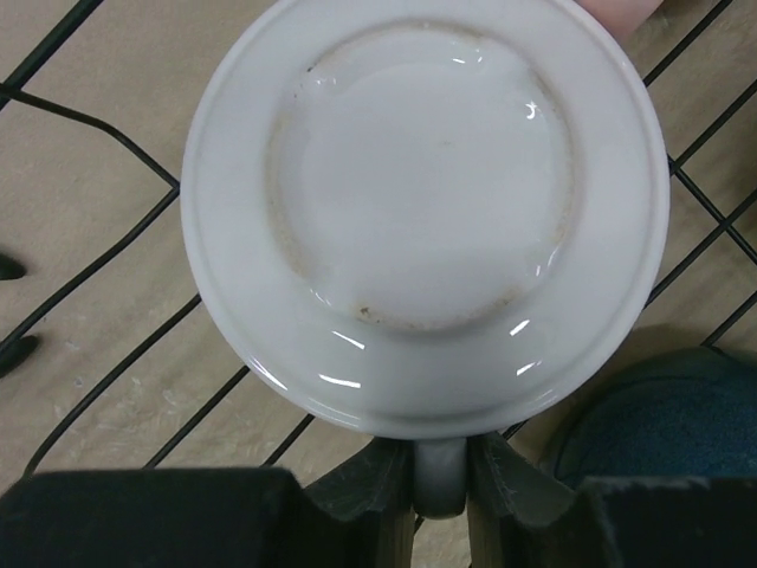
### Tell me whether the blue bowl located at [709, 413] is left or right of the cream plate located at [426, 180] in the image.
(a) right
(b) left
a

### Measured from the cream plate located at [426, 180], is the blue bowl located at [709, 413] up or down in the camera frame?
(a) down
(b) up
a

